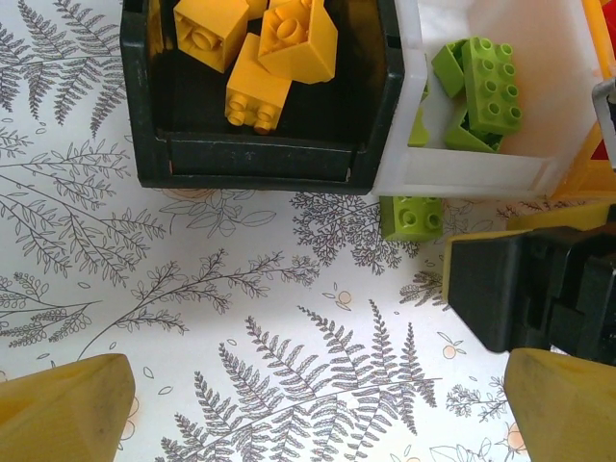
[request] A list of the two items meant to run from left to right was accidentally written right to left. Which item heads that mistaken list, the green brick near x=495, y=113 or the orange-yellow lego near x=257, y=93? Answer in JSON.
[reply] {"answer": "the green brick"}
[request] If one person said the green brick near x=495, y=113 is left of the orange-yellow lego near x=257, y=93 and another said the orange-yellow lego near x=257, y=93 is left of the green brick near x=495, y=113, which claim would be wrong, the first claim or the second claim? Answer in JSON.
[reply] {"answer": "the first claim"}
[request] Would the white bin near x=546, y=31 have to move leftward in the picture to reach its centre? Answer in JSON.
[reply] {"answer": "yes"}
[request] To blur out the white bin near x=546, y=31 for privacy, which half of the image can stay sharp, left or right? Answer in JSON.
[reply] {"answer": "left"}
